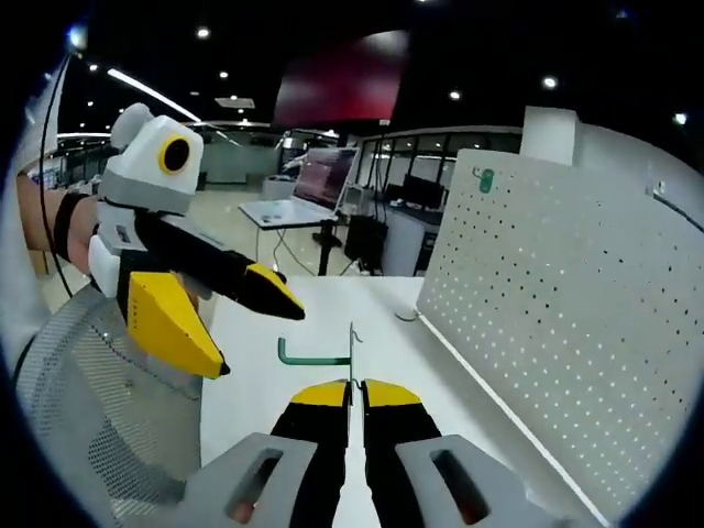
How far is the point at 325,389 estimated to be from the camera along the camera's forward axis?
93 millimetres

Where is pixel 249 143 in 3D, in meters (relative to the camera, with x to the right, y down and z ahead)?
(-2.621, -3.160, 4.646)

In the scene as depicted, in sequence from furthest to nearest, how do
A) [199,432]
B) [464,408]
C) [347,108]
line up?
[347,108] → [464,408] → [199,432]

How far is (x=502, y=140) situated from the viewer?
2.772m

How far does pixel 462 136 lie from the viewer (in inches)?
139.79

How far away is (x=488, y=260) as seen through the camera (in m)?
0.335

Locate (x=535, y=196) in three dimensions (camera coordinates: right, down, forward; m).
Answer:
(0.256, -0.108, 0.246)

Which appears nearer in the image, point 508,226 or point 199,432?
point 199,432

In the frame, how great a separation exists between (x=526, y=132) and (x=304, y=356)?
10.102 feet

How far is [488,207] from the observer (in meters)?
0.330

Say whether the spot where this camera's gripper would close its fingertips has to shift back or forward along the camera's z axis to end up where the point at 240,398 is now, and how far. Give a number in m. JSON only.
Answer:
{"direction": "forward", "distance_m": 0.108}

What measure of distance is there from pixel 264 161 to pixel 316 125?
17.026 ft

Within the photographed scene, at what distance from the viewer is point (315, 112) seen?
634 mm

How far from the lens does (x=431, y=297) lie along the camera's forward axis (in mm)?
470

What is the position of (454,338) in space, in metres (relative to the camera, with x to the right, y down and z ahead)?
(0.187, 0.125, 0.399)

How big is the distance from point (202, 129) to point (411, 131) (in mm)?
5289

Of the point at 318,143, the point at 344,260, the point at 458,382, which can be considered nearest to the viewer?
the point at 458,382

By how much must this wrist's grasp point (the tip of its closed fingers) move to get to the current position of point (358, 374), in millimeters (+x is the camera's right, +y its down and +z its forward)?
(-8, 97, 195)

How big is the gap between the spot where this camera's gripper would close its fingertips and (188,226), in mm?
163

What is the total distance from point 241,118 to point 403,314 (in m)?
6.406

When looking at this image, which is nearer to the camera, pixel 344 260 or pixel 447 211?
pixel 447 211

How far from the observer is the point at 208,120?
420.0 centimetres

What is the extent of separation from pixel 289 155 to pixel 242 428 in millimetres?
5492

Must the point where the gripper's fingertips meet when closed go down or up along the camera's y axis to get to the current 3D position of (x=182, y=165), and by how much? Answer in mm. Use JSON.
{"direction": "up", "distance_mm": 129}

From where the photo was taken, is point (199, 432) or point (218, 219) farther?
point (218, 219)

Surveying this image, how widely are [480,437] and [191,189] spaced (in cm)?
42.5

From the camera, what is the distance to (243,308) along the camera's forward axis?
1.338ft
